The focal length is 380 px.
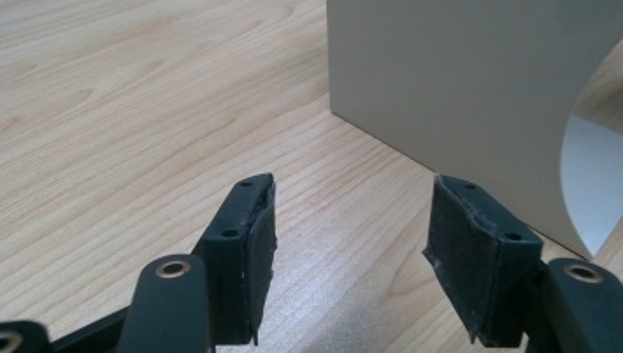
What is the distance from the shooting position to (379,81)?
17.4 cm

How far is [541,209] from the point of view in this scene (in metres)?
0.135

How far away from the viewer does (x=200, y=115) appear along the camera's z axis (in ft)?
0.713

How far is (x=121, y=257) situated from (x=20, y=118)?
13.6 cm

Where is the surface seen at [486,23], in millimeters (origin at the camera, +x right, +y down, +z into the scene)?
(49, -43, 106)

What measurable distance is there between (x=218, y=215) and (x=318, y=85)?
0.542ft

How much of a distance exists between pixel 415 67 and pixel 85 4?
334 millimetres

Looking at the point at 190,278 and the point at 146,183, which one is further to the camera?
the point at 146,183

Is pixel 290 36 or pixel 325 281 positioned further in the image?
pixel 290 36

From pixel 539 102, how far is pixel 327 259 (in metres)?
0.088

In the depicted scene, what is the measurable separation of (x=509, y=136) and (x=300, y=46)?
0.179 m

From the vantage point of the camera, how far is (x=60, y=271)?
149 mm

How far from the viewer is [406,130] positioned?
176 mm

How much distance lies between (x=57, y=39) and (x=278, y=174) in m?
0.241

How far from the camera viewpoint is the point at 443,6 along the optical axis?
0.119 m

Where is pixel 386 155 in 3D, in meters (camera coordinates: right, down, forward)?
(0.037, -0.010, 0.185)

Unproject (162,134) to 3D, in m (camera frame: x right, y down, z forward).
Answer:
(-0.080, -0.023, 0.206)

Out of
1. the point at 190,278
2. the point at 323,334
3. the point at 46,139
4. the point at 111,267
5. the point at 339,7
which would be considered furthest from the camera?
the point at 46,139

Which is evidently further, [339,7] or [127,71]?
[127,71]

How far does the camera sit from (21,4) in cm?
35.6

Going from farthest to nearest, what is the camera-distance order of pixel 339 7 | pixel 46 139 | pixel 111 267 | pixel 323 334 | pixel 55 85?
pixel 55 85
pixel 46 139
pixel 339 7
pixel 111 267
pixel 323 334

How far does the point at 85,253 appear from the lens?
154 mm

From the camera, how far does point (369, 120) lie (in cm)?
19.2
